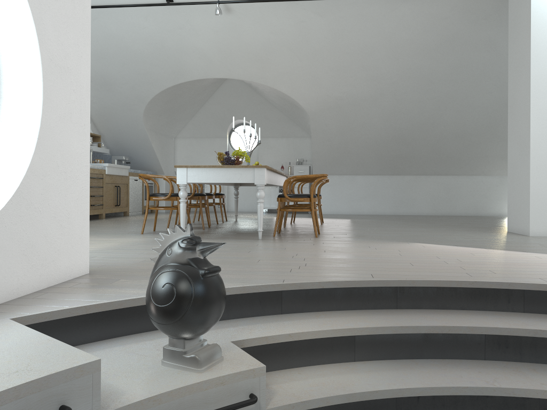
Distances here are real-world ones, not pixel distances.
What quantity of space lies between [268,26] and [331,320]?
6.41 meters

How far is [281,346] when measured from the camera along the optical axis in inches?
90.5

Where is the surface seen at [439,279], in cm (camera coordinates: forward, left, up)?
(283, -100, -53)

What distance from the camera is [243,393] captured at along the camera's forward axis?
1829 mm

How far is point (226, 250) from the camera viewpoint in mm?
4181

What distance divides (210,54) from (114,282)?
6.51 meters

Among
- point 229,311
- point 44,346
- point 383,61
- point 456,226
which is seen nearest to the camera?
point 44,346

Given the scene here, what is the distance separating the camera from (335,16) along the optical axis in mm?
7697

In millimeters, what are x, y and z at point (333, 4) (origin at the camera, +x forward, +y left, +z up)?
(7537, -957, 2967)

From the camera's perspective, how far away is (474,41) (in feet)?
25.9

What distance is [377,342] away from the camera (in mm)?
2437

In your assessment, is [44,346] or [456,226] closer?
[44,346]

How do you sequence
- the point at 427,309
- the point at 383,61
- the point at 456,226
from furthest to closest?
the point at 383,61, the point at 456,226, the point at 427,309

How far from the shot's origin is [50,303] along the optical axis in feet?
7.12

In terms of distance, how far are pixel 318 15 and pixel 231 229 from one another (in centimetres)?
383

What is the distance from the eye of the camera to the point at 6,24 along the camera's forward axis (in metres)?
2.42

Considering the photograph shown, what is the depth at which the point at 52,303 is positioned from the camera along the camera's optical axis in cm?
217

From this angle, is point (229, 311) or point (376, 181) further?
point (376, 181)

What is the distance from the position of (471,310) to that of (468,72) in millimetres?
6705

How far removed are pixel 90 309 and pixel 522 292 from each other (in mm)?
2346

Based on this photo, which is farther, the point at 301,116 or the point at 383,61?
the point at 301,116

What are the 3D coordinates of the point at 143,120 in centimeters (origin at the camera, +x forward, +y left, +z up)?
(999, 275, 148)

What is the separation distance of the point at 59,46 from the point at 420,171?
9242mm
